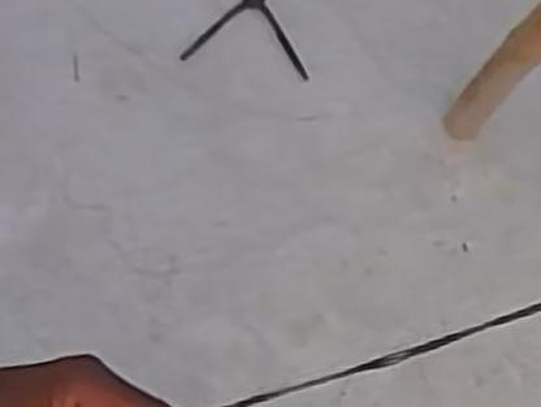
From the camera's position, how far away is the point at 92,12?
1.857 meters

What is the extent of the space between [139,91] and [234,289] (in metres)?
0.410

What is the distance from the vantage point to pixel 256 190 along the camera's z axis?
68.34 inches

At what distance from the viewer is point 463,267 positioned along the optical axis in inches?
69.94

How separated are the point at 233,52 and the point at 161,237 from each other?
0.410 metres

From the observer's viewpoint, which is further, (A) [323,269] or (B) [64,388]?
(A) [323,269]

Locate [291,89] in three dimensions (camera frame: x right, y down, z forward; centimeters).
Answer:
(3.8, -20.7, 188.1)

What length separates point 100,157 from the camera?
5.710 feet

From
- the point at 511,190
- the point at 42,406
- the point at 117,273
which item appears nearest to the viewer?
the point at 42,406

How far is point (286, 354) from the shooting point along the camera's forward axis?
166.0cm

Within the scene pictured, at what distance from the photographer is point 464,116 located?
1.762 m

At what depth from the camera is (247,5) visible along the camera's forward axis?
1.928 metres

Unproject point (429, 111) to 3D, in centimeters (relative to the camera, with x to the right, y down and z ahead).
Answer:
(28.2, -16.5, 188.5)

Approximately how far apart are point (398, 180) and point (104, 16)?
0.604 meters

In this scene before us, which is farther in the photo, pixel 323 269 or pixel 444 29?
pixel 444 29

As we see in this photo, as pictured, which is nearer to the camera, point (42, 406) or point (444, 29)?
point (42, 406)

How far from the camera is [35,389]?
1.324 ft

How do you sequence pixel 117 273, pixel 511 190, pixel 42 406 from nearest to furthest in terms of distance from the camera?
1. pixel 42 406
2. pixel 117 273
3. pixel 511 190

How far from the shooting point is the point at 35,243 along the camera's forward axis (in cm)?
162.6

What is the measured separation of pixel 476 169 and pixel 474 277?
18.8 centimetres

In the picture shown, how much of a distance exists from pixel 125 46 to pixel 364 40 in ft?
1.477

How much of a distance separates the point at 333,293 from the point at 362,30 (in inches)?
21.68

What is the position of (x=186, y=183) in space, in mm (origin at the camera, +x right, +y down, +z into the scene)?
(-142, -33, 1735)
